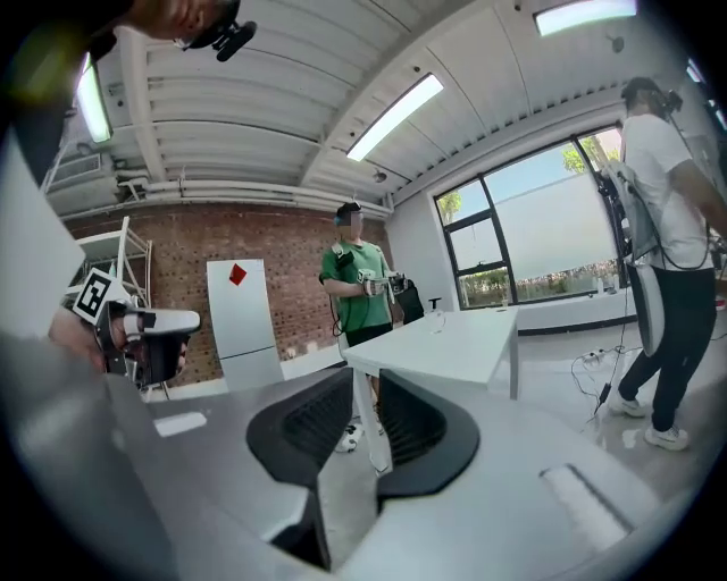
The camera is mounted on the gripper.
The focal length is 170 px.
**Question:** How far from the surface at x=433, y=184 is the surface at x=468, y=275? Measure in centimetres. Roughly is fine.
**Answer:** 167 centimetres

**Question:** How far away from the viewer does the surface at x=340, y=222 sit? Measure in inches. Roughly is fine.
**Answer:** 43 inches

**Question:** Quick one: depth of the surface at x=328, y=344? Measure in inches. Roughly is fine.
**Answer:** 95 inches

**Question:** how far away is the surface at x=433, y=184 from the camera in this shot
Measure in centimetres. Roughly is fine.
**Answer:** 260 centimetres

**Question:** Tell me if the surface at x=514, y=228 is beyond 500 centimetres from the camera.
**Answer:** no

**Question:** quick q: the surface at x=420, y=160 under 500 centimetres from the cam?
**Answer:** yes

